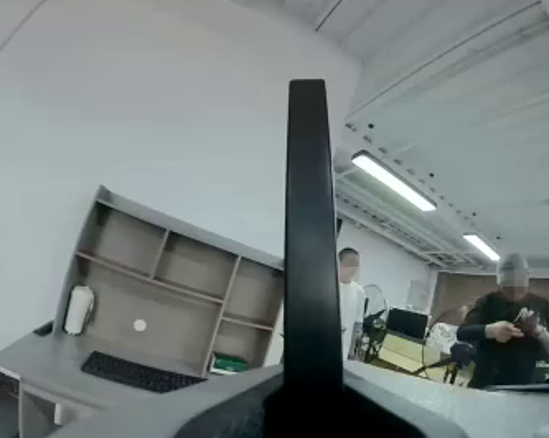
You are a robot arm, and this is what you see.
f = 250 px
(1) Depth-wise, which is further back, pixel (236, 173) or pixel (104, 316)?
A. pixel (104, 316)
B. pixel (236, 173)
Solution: B
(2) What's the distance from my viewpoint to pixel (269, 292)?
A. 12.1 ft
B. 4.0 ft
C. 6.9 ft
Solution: B
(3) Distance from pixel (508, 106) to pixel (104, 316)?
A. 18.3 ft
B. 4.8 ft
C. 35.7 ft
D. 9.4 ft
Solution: D
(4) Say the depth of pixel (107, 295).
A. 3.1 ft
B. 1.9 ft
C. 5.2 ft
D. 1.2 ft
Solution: A
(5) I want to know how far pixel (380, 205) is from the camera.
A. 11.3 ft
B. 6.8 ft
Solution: A
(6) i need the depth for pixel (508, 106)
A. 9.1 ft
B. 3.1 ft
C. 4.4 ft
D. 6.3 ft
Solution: C
